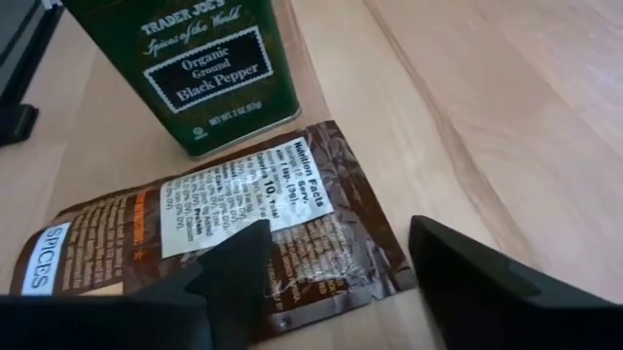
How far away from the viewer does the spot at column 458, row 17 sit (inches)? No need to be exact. roughly 6 in
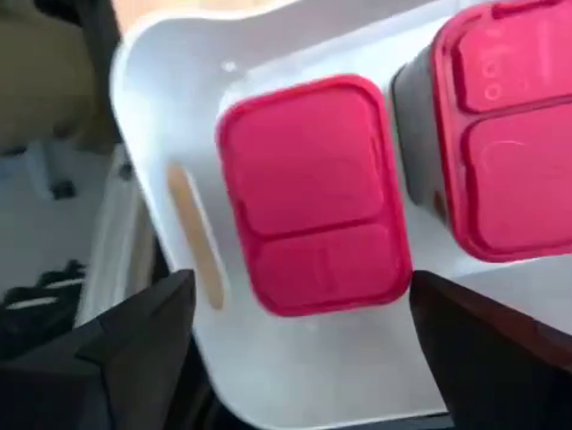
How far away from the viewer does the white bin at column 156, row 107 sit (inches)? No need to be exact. roughly 5 in
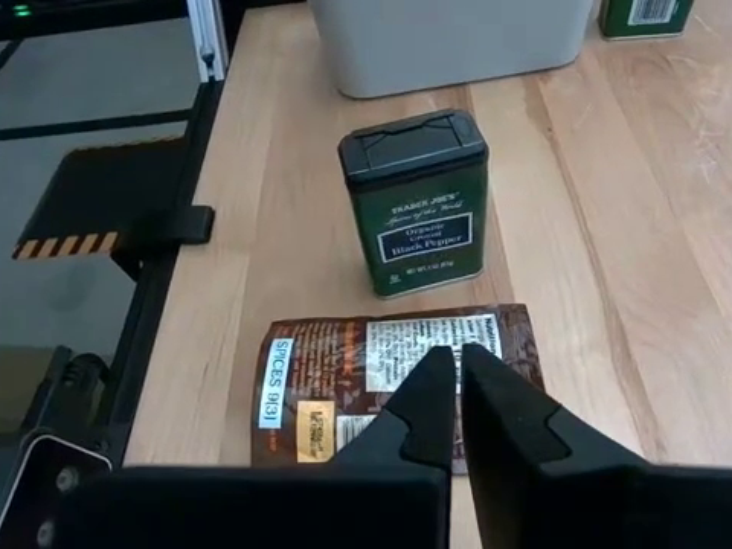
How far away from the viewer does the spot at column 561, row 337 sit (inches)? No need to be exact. roughly 9 in
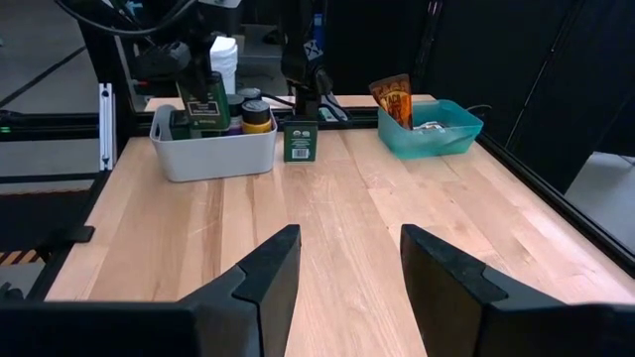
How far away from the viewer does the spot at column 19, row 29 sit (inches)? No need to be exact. roughly 144 in
